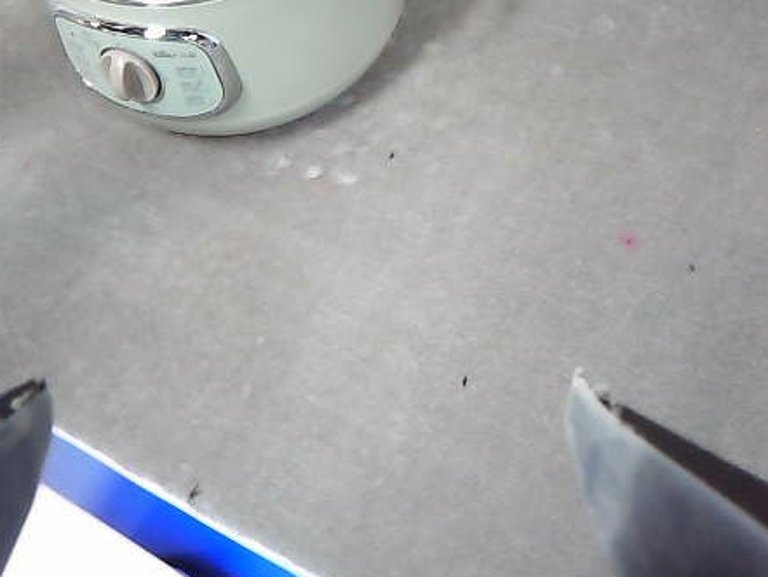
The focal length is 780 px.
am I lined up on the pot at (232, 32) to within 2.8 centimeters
No
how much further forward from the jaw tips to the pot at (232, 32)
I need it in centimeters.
34.8 centimeters
